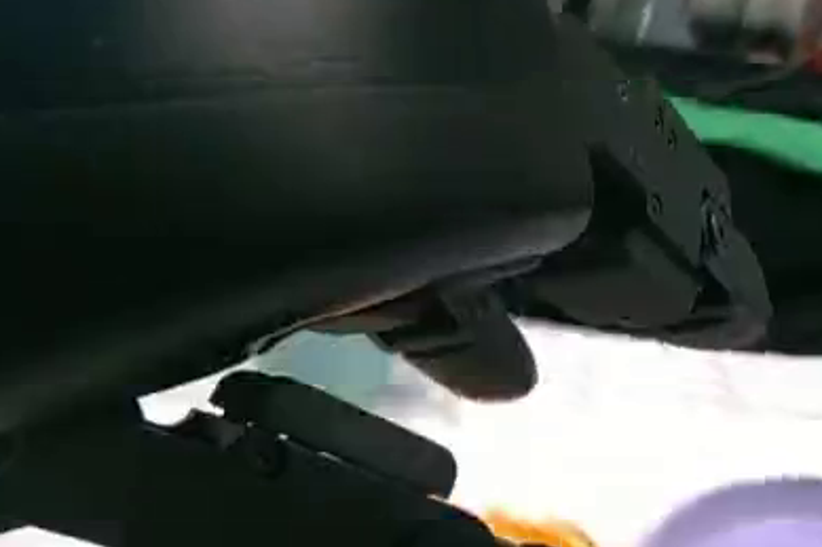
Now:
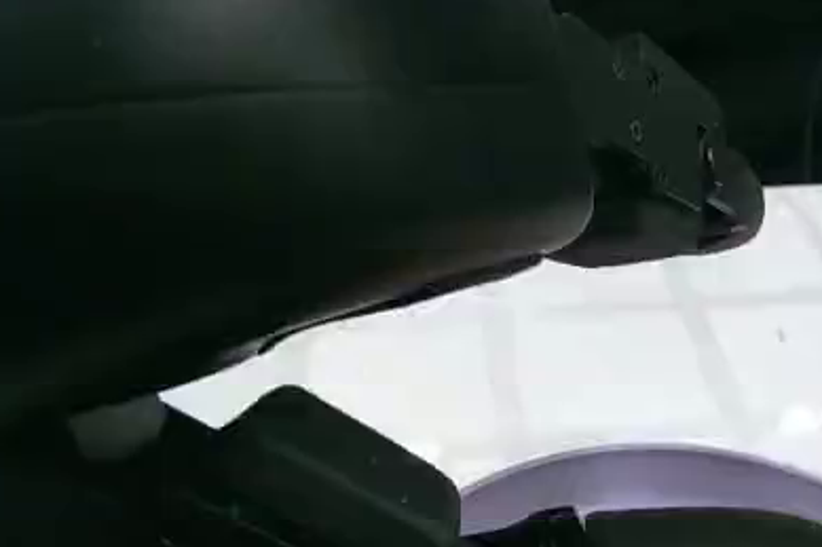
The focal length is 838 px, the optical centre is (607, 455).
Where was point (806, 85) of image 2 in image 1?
out of view
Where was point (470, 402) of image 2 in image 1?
[717, 453]
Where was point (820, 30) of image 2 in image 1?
out of view
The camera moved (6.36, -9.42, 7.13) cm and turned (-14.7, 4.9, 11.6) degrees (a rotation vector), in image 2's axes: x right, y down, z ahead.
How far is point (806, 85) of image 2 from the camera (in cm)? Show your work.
Match in image 1: out of view, so can't triangulate
Depth ~ 68.7 cm
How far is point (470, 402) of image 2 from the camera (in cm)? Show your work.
Match in image 1: (717, 453)
Lens distortion: small
With the camera's turn undone = (717, 453) rotated by (14.7, -4.9, -11.6) degrees = (623, 219)
Disparity in y = 219 - 402 = -183 px
Pixels from centre = 219 - 455 = -236 px
Depth = (focal length * move down - pixels from centre * move ahead) / disparity = (838 * (-9.42) - (-236) * 7.13) / (-183) = (-7893.96 - (-1682.68)) / (-183) = -6211.28 / (-183) = 33.9 cm
